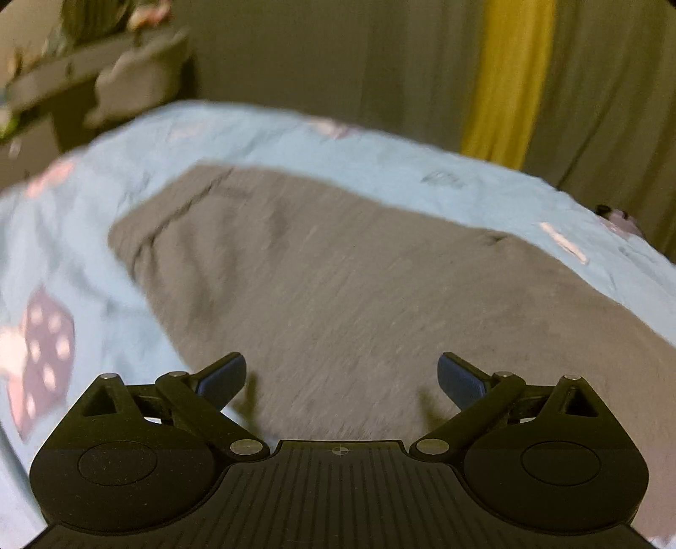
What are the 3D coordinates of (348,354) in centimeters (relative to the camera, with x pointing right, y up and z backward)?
(0.6, -5.0, -20.8)

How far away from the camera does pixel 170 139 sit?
0.424 m

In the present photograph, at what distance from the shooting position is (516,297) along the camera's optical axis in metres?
0.250

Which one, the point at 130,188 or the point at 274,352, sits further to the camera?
the point at 130,188

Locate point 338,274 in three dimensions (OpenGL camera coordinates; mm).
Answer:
(-1, 4, -247)

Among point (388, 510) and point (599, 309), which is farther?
point (599, 309)

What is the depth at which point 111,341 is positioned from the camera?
0.650ft

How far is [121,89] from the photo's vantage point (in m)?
0.811

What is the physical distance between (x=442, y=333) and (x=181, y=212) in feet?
0.764

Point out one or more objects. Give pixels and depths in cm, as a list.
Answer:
- blue bedsheet (380, 168): 41.5 cm

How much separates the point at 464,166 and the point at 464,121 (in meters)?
0.696

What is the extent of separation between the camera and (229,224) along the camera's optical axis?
24.6 centimetres

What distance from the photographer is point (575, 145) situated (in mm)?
861

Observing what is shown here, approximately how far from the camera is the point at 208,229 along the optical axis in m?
0.237

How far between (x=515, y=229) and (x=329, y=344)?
11.53 inches

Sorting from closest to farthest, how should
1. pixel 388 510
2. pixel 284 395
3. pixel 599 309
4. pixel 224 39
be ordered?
pixel 388 510, pixel 284 395, pixel 599 309, pixel 224 39

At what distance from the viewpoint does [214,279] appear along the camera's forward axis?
21.6 centimetres

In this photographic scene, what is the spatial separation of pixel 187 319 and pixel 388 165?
1.124ft
